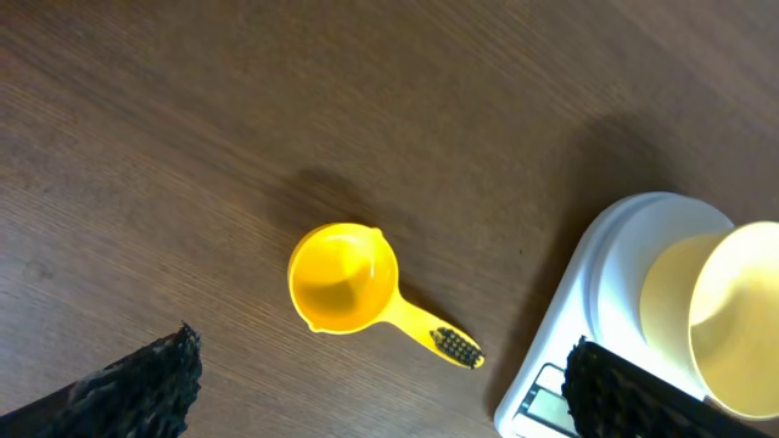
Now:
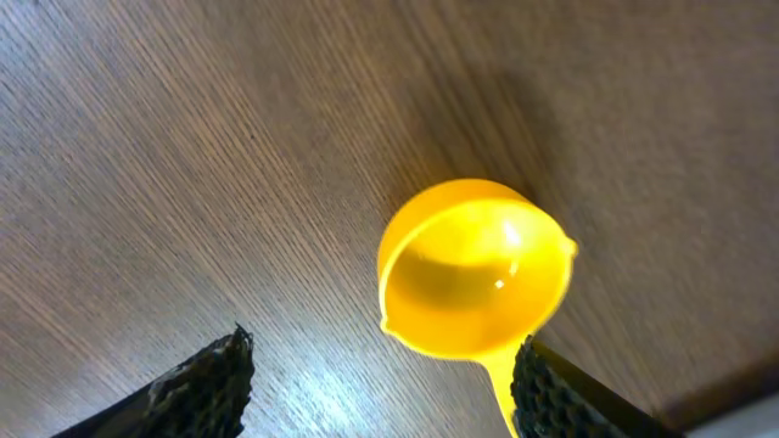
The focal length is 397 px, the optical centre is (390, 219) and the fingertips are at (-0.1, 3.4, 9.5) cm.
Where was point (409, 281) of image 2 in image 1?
[318, 302]
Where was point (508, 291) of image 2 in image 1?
[376, 275]
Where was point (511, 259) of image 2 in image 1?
[369, 257]
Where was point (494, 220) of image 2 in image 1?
[345, 243]
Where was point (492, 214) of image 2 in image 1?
[341, 241]
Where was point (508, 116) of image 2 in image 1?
[318, 190]
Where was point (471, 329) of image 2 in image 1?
[370, 306]
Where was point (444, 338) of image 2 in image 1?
[359, 319]
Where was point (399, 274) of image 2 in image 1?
[309, 300]
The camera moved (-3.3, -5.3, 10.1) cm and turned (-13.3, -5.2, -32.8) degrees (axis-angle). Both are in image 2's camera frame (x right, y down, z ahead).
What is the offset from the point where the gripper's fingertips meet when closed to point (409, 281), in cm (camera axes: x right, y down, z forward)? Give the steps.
Same point in image 1: (318, 302)
Lens distortion: small
With the camera's turn undone = (318, 302) rotated by (13.3, 5.2, 32.8) degrees = (346, 172)
Parallax in y = 172 − 281 = -109 px
Pixels from centre = 172 − 219 = -47 px
Depth = (focal length × move down − pixels from centre × move ahead) / parallax = (397 × (-5.3) − (-47) × 10.1) / (-109) = (-2104.1 − (-474.7)) / (-109) = -1629.4 / (-109) = 14.9 cm
Right of the camera = (x − centre x) × depth / focal length = (409 − 390) × 14.9 / 397 = 0.7 cm
Down from the camera = (y − centre y) × depth / focal length = (281 − 219) × 14.9 / 397 = 2.3 cm
From the fingertips = (right, down, depth) − fingertips = (0.7, 2.3, 14.9) − (-0.1, 3.4, 9.5) = (0.8, -1.1, 5.4) cm
Would the fingertips close on that exact spot? no
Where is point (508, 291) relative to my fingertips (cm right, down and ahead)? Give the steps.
Same point in image 1: (376, 275)
Lens distortion: small
With the camera's turn undone = (376, 275) rotated by (13.3, 5.2, 32.8) degrees = (408, 181)
Parallax in y = 181 − 291 = -110 px
Pixels from centre = 181 − 219 = -38 px
Depth = (focal length × move down − pixels from centre × move ahead) / parallax = (397 × (-5.3) − (-38) × 10.1) / (-110) = (-2104.1 − (-383.8)) / (-110) = -1720.3 / (-110) = 15.6 cm
Right of the camera = (x − centre x) × depth / focal length = (508 − 390) × 15.6 / 397 = 4.6 cm
Down from the camera = (y − centre y) × depth / focal length = (291 − 219) × 15.6 / 397 = 2.8 cm
From the fingertips = (right, down, depth) − fingertips = (4.6, 2.8, 15.6) − (-0.1, 3.4, 9.5) = (4.7, -0.6, 6.1) cm
Would the fingertips close on that exact spot? no
